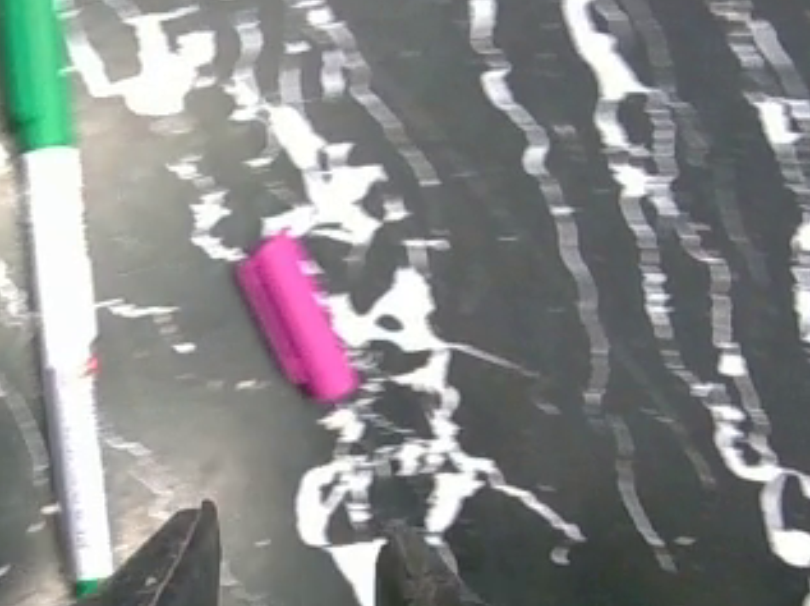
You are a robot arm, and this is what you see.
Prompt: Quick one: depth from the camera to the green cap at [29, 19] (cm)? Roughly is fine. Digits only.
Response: 20

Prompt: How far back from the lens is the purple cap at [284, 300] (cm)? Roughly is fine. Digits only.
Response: 24

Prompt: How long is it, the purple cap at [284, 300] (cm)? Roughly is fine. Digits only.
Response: 4

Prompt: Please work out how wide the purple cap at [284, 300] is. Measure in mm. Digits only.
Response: 15

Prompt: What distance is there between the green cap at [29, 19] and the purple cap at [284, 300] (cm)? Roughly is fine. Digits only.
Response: 8

